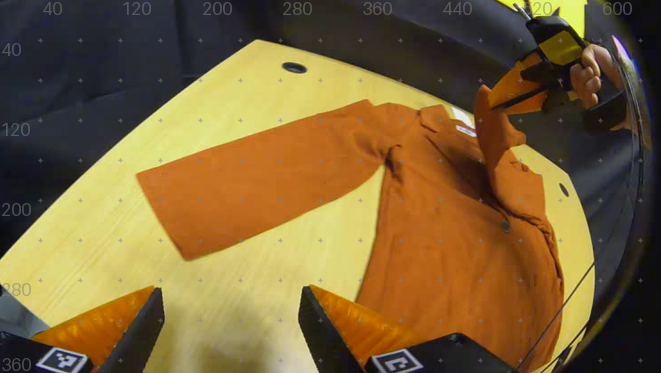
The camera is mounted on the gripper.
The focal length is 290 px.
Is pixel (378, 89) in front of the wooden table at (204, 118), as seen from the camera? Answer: No.
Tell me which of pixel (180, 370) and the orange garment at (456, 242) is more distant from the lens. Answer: orange garment at (456, 242)
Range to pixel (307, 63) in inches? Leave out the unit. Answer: 23.0
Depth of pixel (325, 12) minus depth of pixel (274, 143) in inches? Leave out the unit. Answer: 7.7
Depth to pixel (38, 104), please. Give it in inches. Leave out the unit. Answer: 14.4
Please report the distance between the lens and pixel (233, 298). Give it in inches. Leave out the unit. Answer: 8.2
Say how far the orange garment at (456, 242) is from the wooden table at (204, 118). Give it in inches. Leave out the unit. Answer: 14.8
